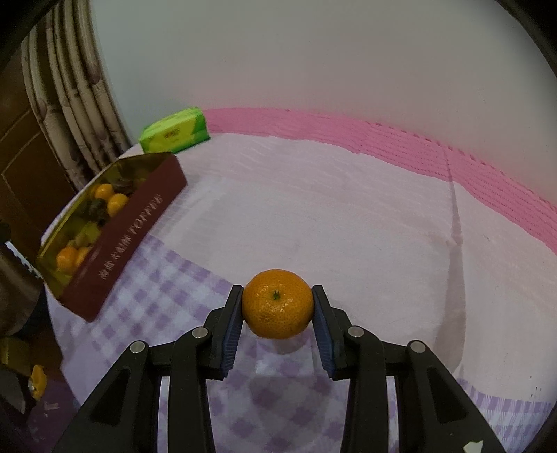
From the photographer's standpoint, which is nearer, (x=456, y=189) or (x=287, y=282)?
(x=287, y=282)

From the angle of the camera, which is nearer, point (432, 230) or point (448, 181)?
point (432, 230)

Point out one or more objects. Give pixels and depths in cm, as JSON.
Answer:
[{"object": "orange", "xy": [277, 308], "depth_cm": 9.6}, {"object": "tin", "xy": [115, 244], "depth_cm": 18.0}, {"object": "tabletop", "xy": [348, 216], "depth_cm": 20.5}]

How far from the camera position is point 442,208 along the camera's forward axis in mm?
196

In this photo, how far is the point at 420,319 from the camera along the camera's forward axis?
0.13 m

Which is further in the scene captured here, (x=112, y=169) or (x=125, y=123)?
(x=125, y=123)

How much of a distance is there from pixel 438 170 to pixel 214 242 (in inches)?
12.68

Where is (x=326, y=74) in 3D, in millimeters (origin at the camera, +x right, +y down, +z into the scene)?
(97, -322, 327)

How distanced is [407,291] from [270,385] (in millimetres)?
126

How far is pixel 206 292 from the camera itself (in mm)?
165

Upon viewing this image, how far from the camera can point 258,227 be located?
8.20 inches

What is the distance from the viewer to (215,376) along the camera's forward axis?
6.3cm

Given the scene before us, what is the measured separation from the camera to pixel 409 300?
141 millimetres

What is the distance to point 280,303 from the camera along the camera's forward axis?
9.7cm

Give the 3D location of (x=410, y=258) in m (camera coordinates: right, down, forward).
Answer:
(0.120, 0.019, 0.165)

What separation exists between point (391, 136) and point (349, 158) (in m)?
0.13

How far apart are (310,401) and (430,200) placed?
0.24 metres

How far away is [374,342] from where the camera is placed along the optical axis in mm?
68
